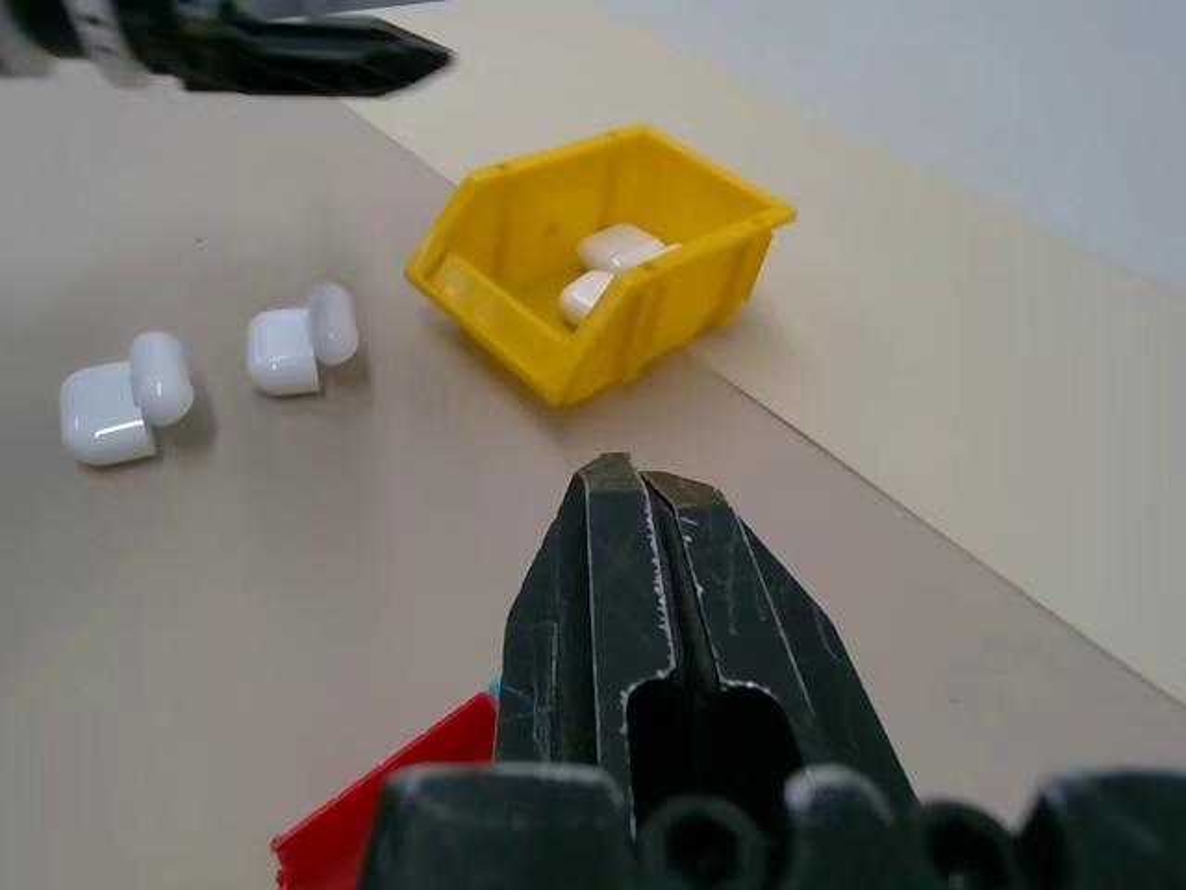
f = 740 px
the bin seen at (495, 258) breadth ... 14 cm
sensor-to-bin seen at (495, 258) distance ... 40 cm
